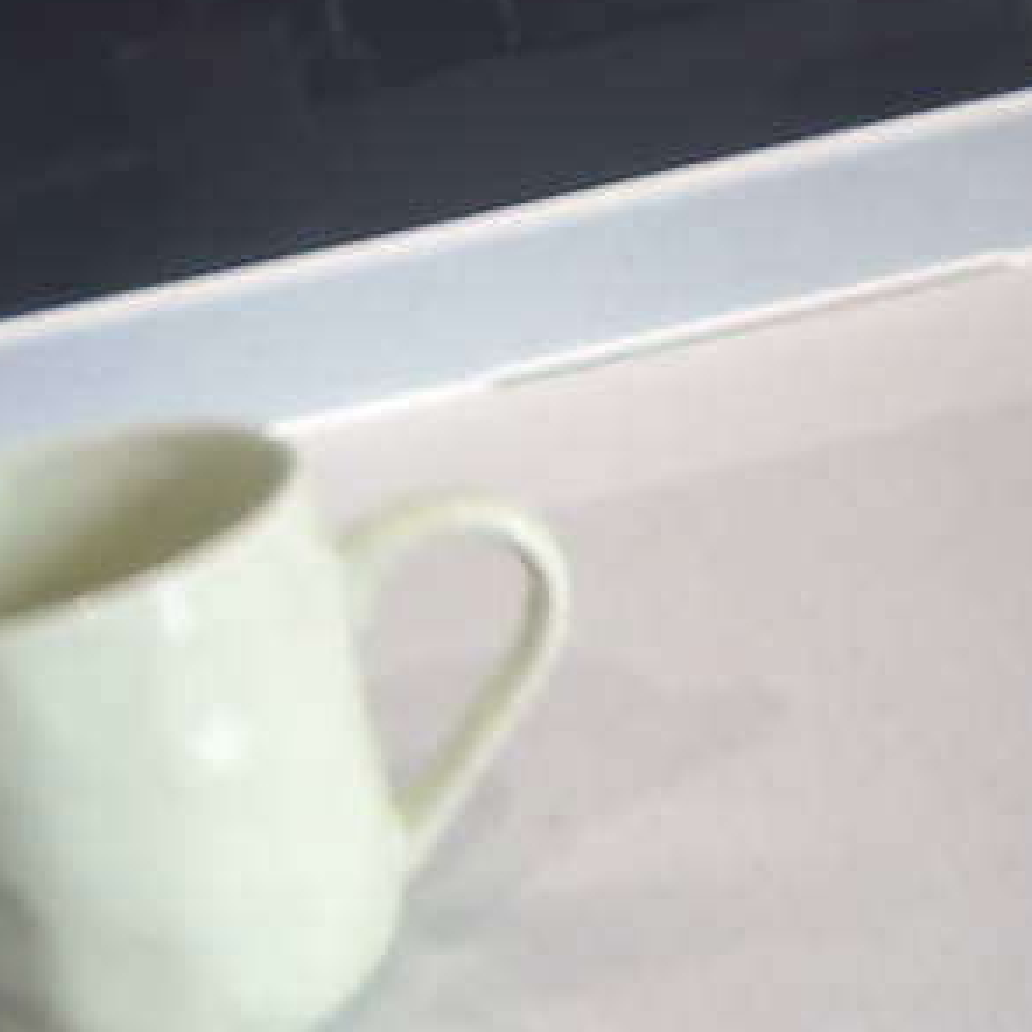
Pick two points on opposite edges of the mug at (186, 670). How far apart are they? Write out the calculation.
Physical size ~ 10.9 cm
Edges: (67, 442), (355, 990)
Size in pixels = sqrt((355 - 67)**2 + (990 - 442)**2) = 619 px
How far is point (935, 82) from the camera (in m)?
0.575
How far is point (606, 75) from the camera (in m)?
0.559
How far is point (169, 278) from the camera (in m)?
0.569
